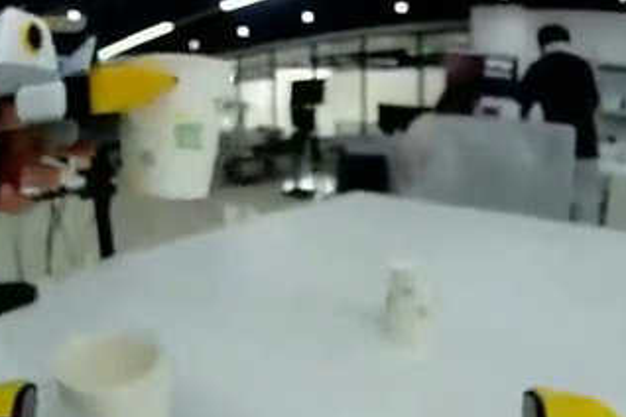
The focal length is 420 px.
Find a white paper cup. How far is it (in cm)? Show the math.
Position in the image: (168, 134)
Edge pixels: (156, 195), (190, 55)
Span in the image = √((190 − 156)² + (195 − 55)²) = 144 px
Physical span ≈ 8.4 cm
Distance from the camera = focal length × physical span ÷ span in the image = 420 × 8.4 ÷ 144 = 24.5 cm
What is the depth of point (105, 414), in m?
0.202
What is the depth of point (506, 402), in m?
0.306
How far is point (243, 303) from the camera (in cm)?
54.9
